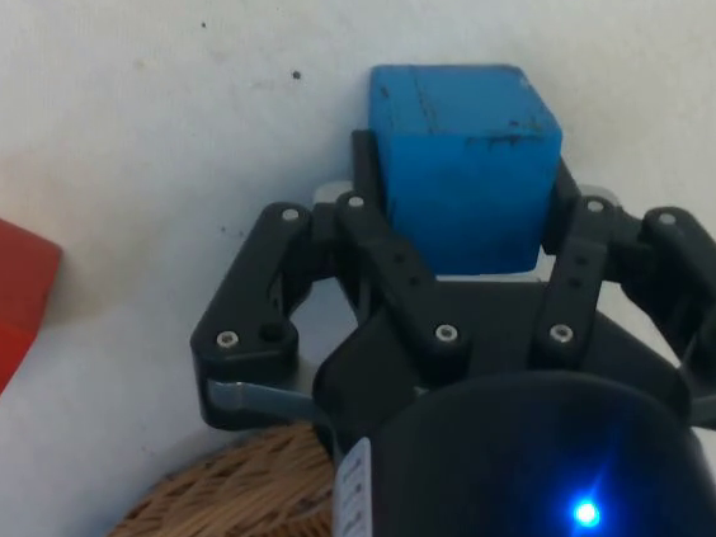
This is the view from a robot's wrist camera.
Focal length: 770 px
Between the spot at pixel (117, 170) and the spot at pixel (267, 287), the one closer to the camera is the spot at pixel (267, 287).
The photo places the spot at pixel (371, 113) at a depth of twenty-five centimetres.
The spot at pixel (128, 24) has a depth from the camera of twenty-three centimetres.
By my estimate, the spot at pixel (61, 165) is twenty-five centimetres from the camera.
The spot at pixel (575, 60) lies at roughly twenty-six centimetres from the camera.
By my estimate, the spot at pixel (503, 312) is fifteen centimetres from the camera.
